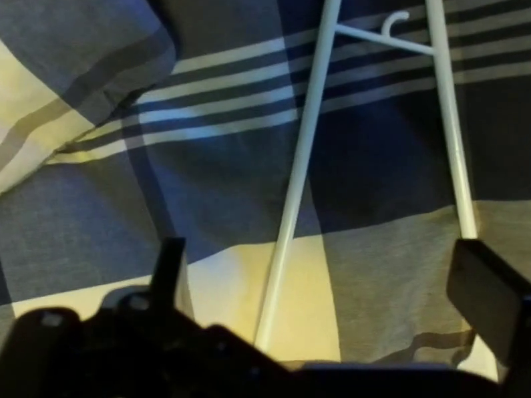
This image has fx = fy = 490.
**Is the surface at x=265, y=305 more remote from the camera than the surface at x=0, y=174?**
yes

**Distance of the surface at x=69, y=166 from the lens? [cm] No need to be exact.**
23 centimeters

**Estimate the distance that separates the surface at x=244, y=65 and the surface at x=0, y=174. [cm] No need to be exact.**
12 centimeters

**Give an estimate of the distance between the surface at x=510, y=24 and the surface at x=69, y=166. [cm] No need to be exact.**
21 centimeters

